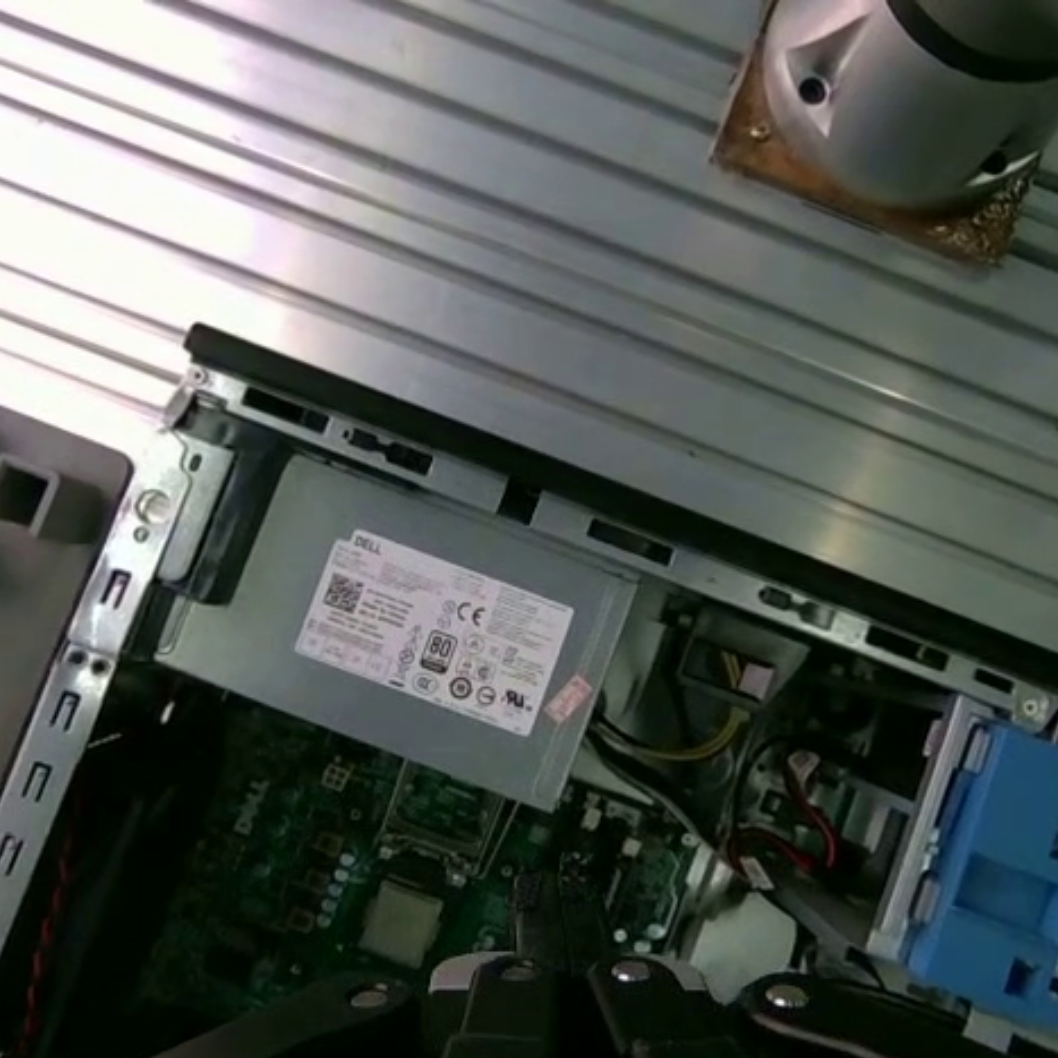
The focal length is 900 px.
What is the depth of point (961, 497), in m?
0.454
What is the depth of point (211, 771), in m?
0.360
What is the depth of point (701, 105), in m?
0.461
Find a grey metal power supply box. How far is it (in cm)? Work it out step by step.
Pixel: (406, 621)
Opposite edges: (247, 561), (595, 692)
Size in pixels = √((595 − 247)² + (692 − 561)²) = 372 px
True size ≈ 11.6 cm
Depth = focal length × true size ÷ size in pixels = 900 × 11.6 ÷ 372 = 28.1 cm
